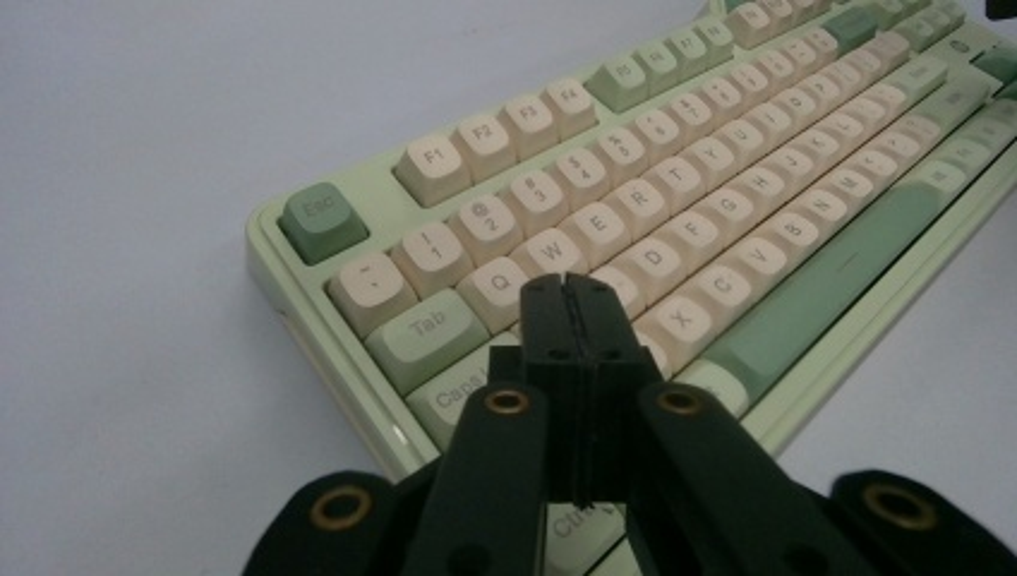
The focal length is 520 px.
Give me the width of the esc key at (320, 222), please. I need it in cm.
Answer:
2 centimeters
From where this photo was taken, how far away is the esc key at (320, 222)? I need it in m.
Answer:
0.14 meters
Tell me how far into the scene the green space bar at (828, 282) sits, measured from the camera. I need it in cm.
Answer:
16 centimeters
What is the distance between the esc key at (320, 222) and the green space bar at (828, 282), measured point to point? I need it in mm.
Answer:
148 millimeters
